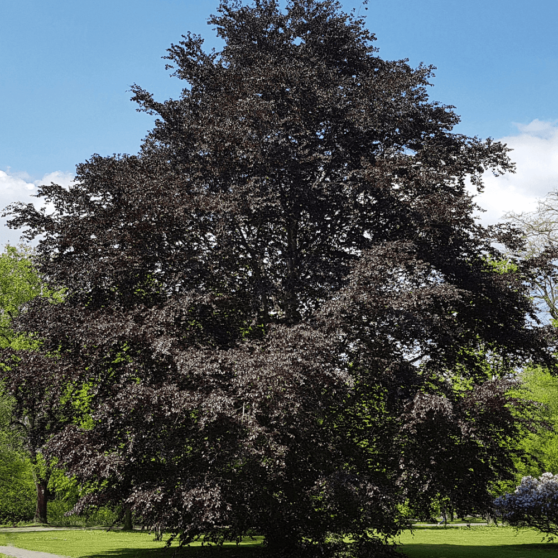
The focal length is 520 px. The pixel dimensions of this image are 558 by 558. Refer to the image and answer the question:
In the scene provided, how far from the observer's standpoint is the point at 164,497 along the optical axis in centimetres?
1020

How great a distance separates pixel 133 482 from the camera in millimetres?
11211

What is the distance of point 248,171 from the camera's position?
13.3m

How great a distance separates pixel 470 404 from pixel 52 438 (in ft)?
30.8

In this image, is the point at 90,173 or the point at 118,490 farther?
the point at 90,173

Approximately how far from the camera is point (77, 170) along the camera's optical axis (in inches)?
591

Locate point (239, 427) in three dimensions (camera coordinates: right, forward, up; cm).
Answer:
(-80, 1059, -302)

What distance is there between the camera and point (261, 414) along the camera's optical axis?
10406mm

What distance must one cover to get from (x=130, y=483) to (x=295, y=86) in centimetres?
1023

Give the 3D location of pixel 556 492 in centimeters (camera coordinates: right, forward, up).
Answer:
(906, 1705, -700)

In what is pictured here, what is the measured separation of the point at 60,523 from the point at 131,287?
23.4m

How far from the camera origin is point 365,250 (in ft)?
39.8

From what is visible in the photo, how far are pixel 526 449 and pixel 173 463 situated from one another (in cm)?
1999

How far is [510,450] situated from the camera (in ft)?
39.3

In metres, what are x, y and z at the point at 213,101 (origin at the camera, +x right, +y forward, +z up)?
(-1.82, 14.59, 4.96)

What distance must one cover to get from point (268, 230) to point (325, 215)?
66.3 inches

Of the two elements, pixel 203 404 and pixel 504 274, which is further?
pixel 504 274

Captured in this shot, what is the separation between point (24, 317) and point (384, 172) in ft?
31.7

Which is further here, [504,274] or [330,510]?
[504,274]

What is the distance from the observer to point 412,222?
12680 millimetres

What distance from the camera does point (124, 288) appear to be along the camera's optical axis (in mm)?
12461

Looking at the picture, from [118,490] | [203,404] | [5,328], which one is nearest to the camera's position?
[203,404]

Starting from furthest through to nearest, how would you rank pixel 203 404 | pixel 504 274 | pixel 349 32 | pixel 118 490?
pixel 349 32 > pixel 504 274 > pixel 118 490 > pixel 203 404
